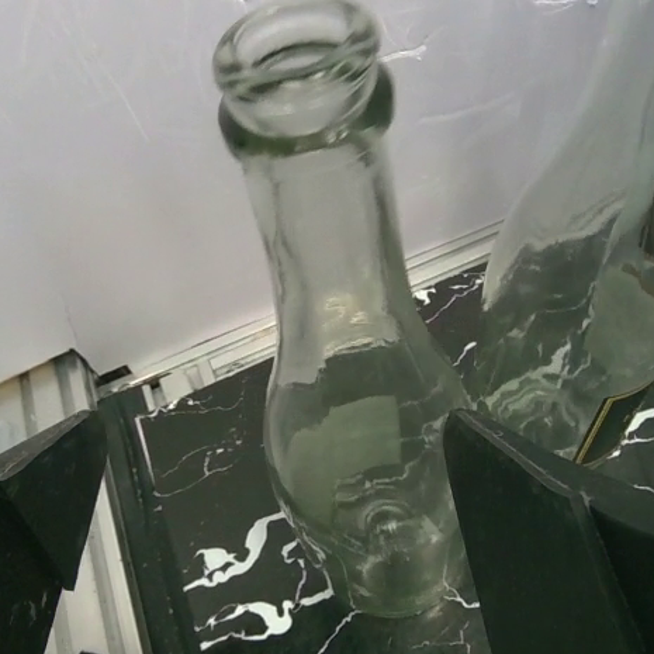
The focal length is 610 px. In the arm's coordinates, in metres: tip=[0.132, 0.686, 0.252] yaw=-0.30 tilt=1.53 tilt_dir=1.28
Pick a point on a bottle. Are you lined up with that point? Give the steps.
Bottle: at (598, 249)
Going straight down, the gripper lands at: (356, 629)
Error right in the image ≈ 0.107 m
Error up in the image ≈ 0.076 m
Image right, in the arm's axes = (cos(yaw), sin(yaw)) = (cos(-0.30), sin(-0.30)) = (0.955, -0.296)
Image up, in the arm's axes = (-sin(yaw), cos(yaw)) = (0.296, 0.955)
Move = error right * image right + error up * image up = 0.107 * (0.955, -0.296) + 0.076 * (0.296, 0.955) = (0.125, 0.041) m
Target = tip + move = (0.132, 0.686) + (0.125, 0.041) = (0.257, 0.727) m
Distance to move = sqrt(0.125^2 + 0.041^2) = 0.132 m
Lined up (within 0.02 m)? 0.132 >= 0.02, so no
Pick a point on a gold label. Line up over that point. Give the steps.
Gold label: at (618, 408)
Going straight down, the gripper lands at: (356, 629)
Error right in the image ≈ 0.129 m
Error up in the image ≈ 0.062 m
Image right, in the arm's axes = (cos(yaw), sin(yaw)) = (cos(-0.30), sin(-0.30)) = (0.955, -0.296)
Image up, in the arm's axes = (-sin(yaw), cos(yaw)) = (0.296, 0.955)
Move = error right * image right + error up * image up = 0.129 * (0.955, -0.296) + 0.062 * (0.296, 0.955) = (0.142, 0.021) m
Target = tip + move = (0.132, 0.686) + (0.142, 0.021) = (0.274, 0.707) m
Distance to move = sqrt(0.142^2 + 0.021^2) = 0.144 m
Lined up before the move (within 0.02 m)? 0.144 >= 0.02, so no
